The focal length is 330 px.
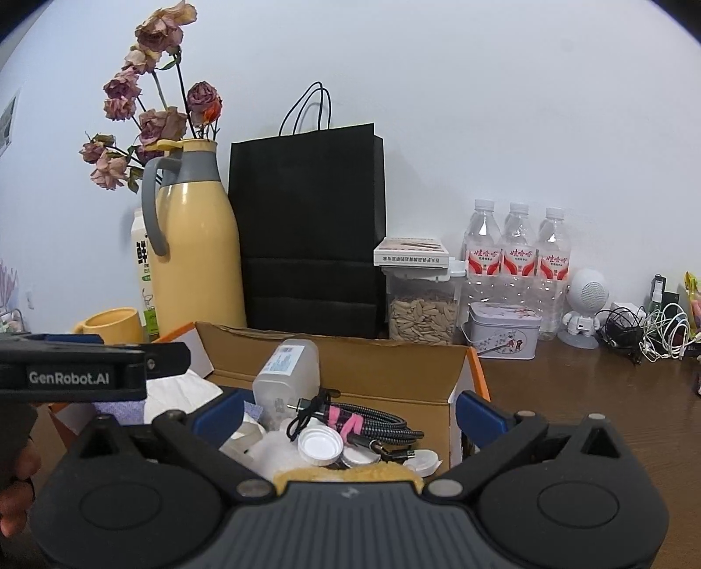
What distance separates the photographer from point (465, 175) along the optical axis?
0.493 meters

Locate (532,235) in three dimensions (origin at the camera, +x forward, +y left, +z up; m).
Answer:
(0.469, -0.300, 0.134)

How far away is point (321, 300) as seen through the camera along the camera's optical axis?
1.621ft

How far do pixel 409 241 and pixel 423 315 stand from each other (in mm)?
122

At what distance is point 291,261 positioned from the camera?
19.34 inches

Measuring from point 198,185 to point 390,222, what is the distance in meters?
0.324

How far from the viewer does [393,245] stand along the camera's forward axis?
441 millimetres

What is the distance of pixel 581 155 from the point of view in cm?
42.1

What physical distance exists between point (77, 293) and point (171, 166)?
0.876 m

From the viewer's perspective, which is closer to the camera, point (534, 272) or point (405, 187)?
point (534, 272)

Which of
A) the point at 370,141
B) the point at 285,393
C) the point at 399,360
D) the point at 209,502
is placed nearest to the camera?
the point at 209,502

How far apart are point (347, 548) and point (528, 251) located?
0.524 metres

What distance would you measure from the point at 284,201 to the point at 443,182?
26.6 centimetres

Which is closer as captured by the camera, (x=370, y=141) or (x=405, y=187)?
(x=370, y=141)

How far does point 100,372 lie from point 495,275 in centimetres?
51.2

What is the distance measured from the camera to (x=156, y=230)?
0.333m

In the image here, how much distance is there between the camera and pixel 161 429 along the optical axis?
7.4 cm

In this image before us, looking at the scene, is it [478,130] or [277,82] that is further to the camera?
[277,82]

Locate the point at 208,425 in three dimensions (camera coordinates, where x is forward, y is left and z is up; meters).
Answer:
(0.100, 0.049, -0.037)

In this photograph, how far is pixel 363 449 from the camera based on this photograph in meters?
0.203

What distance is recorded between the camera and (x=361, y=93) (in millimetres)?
483

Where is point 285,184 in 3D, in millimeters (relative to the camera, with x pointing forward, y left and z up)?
(464, 101, 202)

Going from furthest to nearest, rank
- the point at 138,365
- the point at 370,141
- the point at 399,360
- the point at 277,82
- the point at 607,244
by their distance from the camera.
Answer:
the point at 277,82
the point at 607,244
the point at 370,141
the point at 399,360
the point at 138,365
